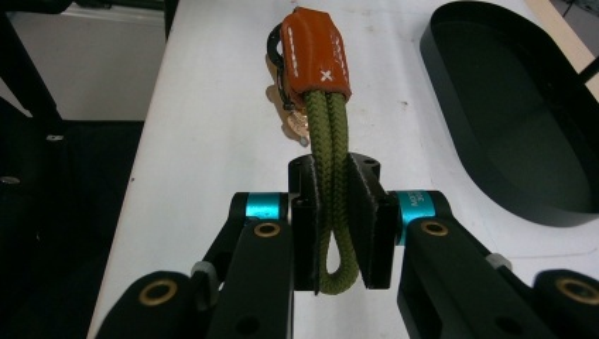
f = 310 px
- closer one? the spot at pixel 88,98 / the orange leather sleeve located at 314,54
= orange leather sleeve located at 314,54
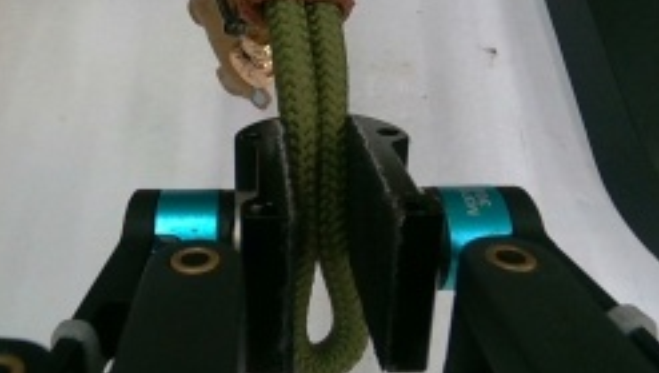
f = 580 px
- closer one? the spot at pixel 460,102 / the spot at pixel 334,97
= spot at pixel 334,97
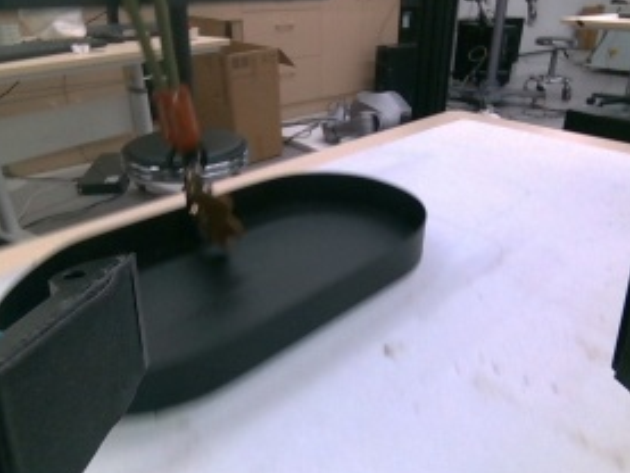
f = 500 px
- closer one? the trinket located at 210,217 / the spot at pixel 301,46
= trinket located at 210,217
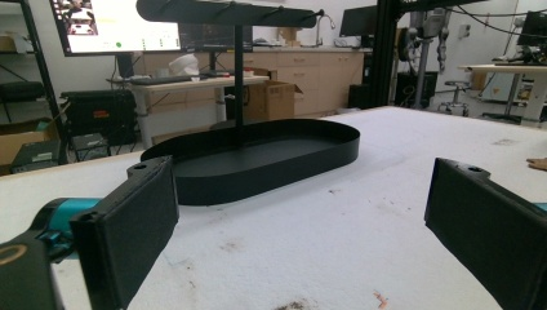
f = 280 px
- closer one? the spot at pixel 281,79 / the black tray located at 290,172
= black tray located at 290,172
